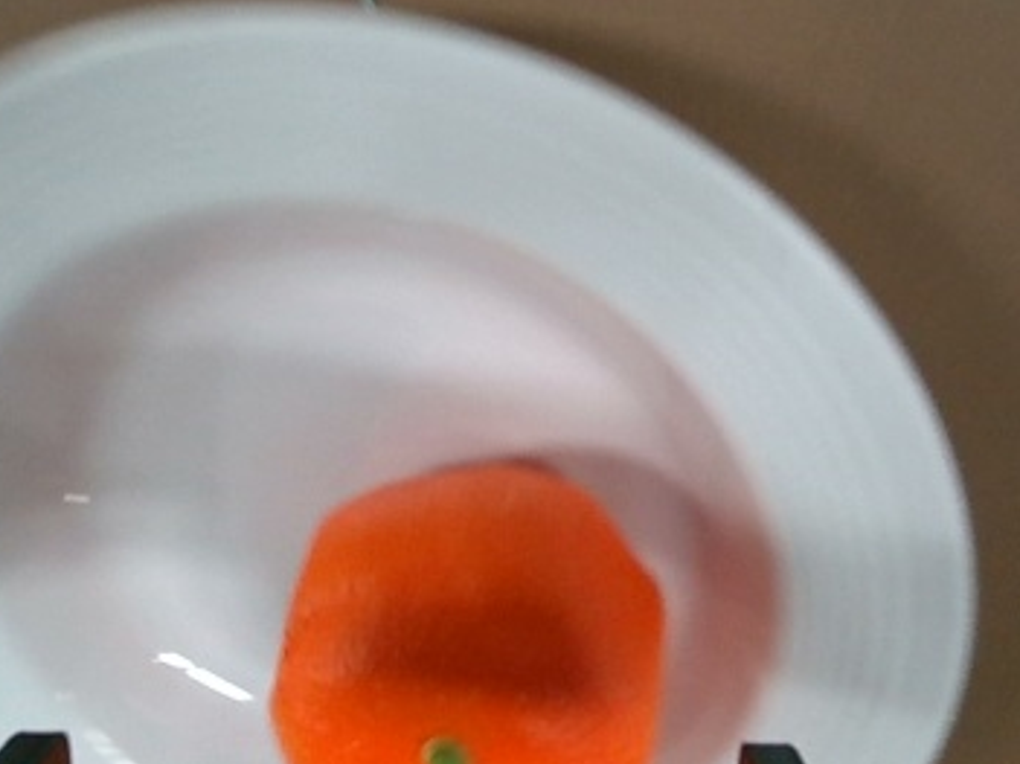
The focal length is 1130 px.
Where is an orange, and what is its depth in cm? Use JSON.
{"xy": [463, 707], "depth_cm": 17.9}
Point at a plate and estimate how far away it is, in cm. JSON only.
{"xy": [207, 271], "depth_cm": 19.4}
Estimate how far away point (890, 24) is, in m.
0.167
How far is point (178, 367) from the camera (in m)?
0.208
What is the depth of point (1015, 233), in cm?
17.8
